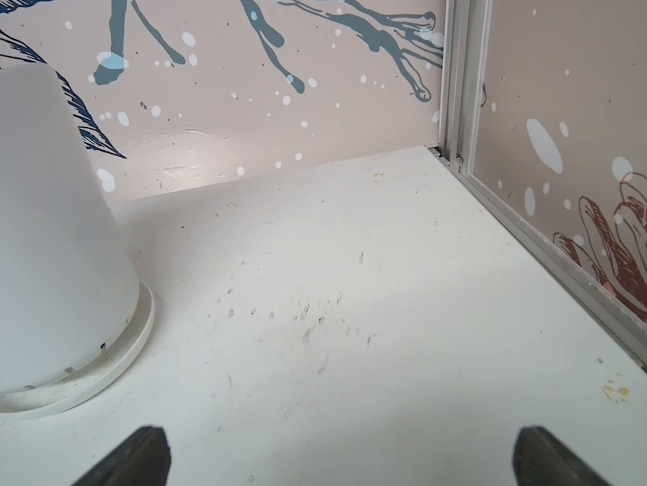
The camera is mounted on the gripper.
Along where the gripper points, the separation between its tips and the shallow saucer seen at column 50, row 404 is 9.3 centimeters.
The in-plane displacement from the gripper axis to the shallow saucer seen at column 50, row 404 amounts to 17.8 centimeters left and 9.8 centimeters down.
